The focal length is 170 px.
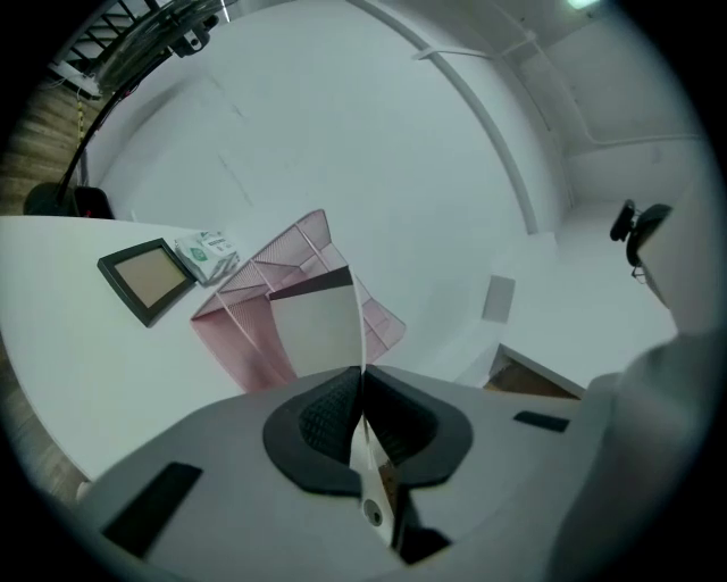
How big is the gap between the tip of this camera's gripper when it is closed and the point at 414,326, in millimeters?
617

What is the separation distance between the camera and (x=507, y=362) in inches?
26.63

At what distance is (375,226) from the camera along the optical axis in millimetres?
583

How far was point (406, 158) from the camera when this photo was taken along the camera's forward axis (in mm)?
564

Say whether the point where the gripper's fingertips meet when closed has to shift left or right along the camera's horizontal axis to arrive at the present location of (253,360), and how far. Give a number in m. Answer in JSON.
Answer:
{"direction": "left", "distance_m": 0.217}

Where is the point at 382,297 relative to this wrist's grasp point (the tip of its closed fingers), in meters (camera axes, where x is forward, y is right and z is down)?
(0.520, 0.064, -0.020)

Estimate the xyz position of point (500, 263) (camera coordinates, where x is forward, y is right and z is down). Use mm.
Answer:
(759, 727, -133)

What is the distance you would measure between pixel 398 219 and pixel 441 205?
0.215 metres

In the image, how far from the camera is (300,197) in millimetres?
510

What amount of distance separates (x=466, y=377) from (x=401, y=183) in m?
0.861

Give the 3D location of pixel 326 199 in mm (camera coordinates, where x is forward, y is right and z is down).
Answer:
(531, -121, -298)

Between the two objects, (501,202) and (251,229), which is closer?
(251,229)

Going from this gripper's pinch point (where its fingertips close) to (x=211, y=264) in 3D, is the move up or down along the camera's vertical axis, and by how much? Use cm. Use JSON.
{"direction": "up", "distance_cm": 10.3}

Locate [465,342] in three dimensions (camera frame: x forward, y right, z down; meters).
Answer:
(0.732, 0.492, 0.263)

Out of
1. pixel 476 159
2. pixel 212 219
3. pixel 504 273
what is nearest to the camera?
pixel 212 219

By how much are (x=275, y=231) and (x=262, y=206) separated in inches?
3.82

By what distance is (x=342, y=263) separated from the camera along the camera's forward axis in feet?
1.794

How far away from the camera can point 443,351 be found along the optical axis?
2.449 feet

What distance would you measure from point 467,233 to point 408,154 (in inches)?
16.63

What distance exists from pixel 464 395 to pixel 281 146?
744mm

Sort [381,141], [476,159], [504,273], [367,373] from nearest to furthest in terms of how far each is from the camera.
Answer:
1. [367,373]
2. [381,141]
3. [476,159]
4. [504,273]

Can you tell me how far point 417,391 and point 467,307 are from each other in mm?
821

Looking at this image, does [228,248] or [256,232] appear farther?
[256,232]

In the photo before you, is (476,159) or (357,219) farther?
(476,159)

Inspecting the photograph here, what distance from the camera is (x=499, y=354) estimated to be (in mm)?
683

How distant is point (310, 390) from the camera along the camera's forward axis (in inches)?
2.95

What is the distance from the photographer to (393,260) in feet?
2.029
